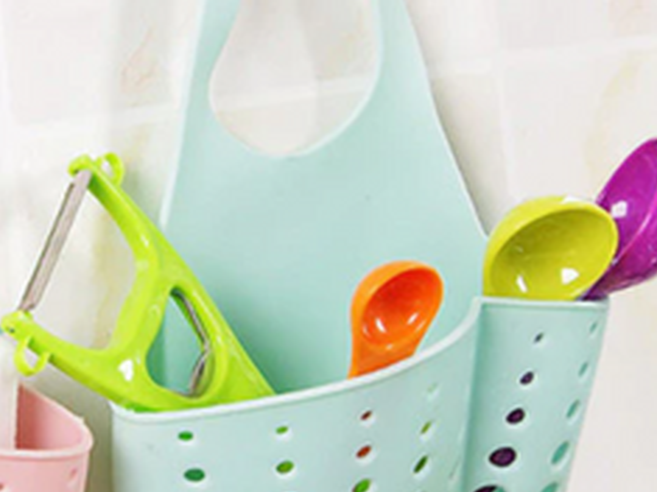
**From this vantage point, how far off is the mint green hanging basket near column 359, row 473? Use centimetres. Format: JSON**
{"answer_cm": 69.3}

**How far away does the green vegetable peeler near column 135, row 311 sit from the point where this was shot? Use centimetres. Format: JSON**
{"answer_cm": 68.7}

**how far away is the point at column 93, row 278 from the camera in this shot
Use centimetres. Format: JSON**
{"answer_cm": 71.4}

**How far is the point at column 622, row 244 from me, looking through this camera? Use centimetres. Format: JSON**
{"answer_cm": 72.0}

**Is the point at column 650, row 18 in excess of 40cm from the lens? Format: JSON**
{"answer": true}

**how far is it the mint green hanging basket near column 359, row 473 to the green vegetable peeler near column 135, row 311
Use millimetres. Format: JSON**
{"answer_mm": 75}

